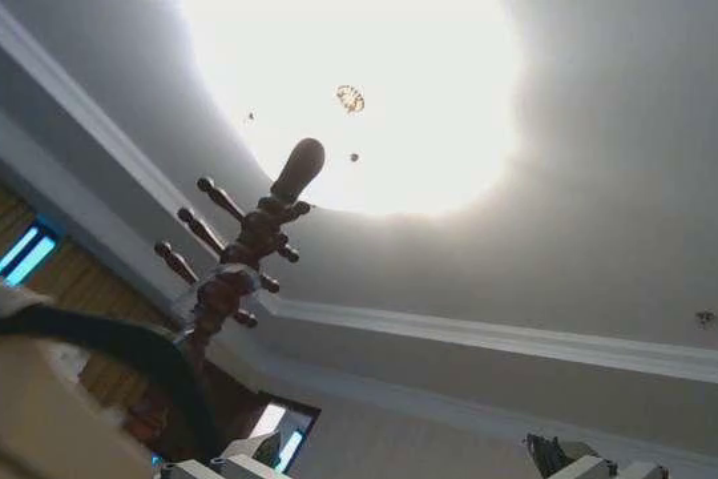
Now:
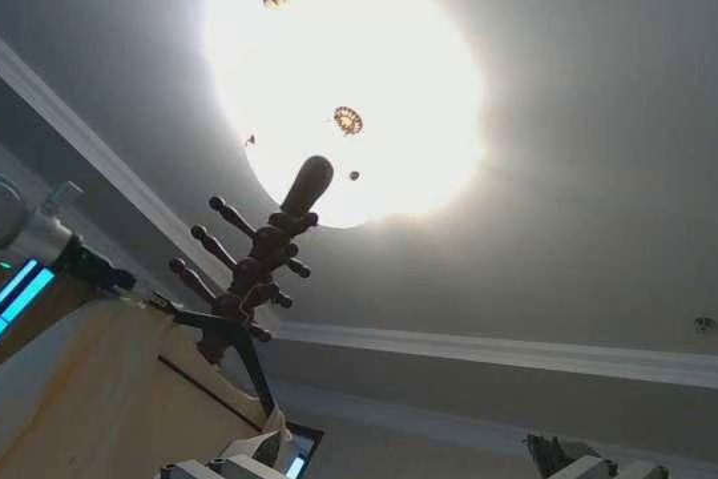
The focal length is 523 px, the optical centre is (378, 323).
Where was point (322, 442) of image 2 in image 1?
[320, 419]
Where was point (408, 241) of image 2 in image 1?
[409, 223]
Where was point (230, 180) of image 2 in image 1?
[231, 155]
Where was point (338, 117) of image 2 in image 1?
[340, 95]
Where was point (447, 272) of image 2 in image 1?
[447, 256]
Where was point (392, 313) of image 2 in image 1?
[392, 295]
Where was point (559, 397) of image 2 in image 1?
[555, 384]
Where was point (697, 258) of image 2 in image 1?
[701, 252]
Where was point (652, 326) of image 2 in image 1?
[652, 318]
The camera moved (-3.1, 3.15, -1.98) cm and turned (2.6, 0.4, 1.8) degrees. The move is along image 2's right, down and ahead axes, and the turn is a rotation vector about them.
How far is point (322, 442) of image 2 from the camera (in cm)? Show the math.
Same point in image 1: (320, 419)
Lens distortion: small
Without the rotation = (320, 419) rotated by (-2.6, -0.4, -1.8) degrees = (319, 446)
Disparity in y = 446 - 442 = 4 px, too small to triangulate
Depth ≈ 492.5 cm
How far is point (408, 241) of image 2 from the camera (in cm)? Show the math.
Same point in image 1: (409, 223)
Lens distortion: small
Without the rotation = (409, 223) rotated by (-2.6, -0.4, -1.8) degrees = (402, 247)
Disparity in x = 402 - 408 = -6 px, too small to triangulate
Depth ≈ 278.8 cm
